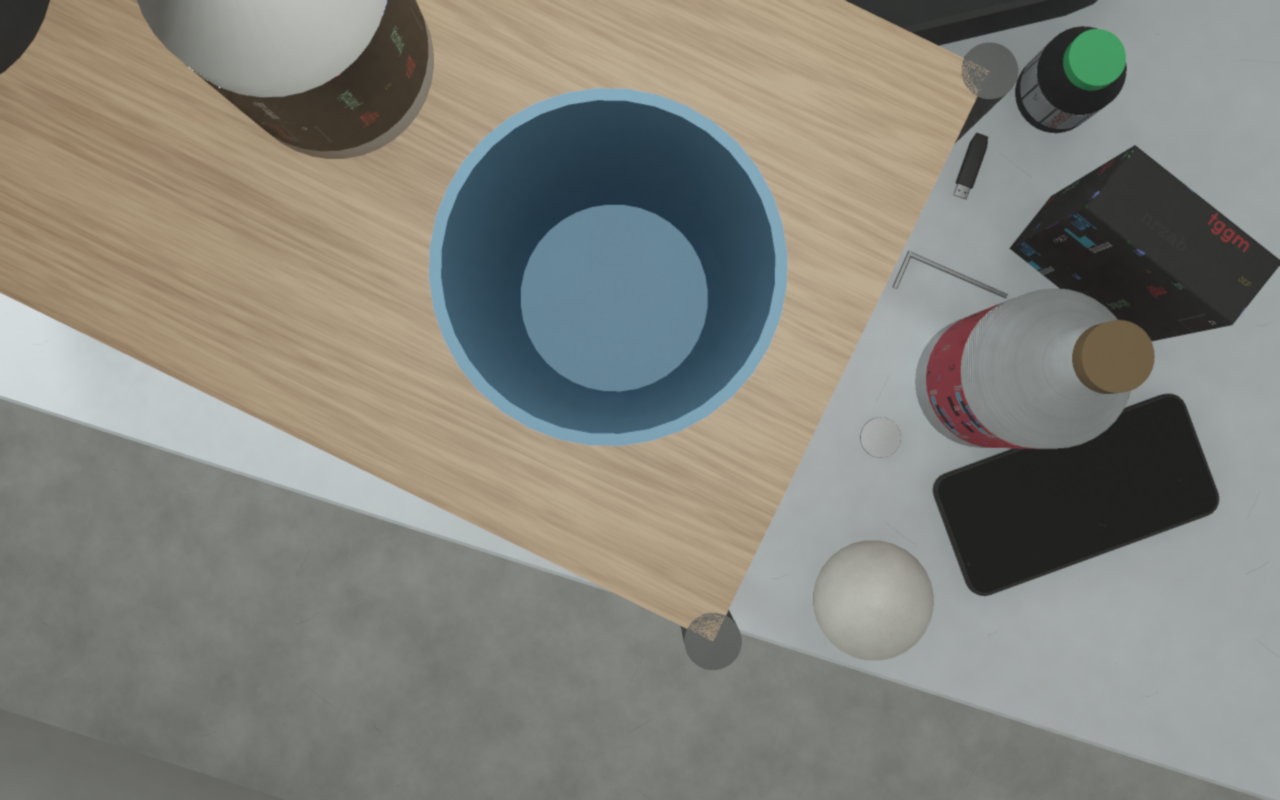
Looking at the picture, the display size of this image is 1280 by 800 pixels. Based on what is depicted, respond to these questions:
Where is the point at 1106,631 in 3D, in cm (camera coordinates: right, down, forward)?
(26.8, 13.3, 103.9)

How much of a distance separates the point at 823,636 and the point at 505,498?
0.525 meters

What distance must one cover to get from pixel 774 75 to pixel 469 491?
6.15 inches

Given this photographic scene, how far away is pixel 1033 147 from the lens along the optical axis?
1.046 m

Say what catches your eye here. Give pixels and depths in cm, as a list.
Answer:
- ball (873,600): 97.3 cm
- cup (608,267): 54.3 cm

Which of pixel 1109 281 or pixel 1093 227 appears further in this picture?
pixel 1109 281

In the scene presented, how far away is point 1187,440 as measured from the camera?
1.033 m

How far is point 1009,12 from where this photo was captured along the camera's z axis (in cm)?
99.7

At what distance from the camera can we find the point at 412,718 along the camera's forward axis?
69.47 inches

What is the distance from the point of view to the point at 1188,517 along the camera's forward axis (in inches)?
40.63

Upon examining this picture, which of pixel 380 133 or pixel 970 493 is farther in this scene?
pixel 970 493

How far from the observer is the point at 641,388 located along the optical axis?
539 millimetres

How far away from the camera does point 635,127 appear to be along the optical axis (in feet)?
1.535

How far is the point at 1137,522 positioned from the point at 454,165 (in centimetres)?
60.8

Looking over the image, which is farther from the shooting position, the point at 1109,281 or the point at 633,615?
the point at 633,615

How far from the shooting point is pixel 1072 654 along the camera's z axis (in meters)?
1.039

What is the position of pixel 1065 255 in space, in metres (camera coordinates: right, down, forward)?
(0.228, -0.077, 0.968)

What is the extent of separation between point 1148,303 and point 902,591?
0.200m
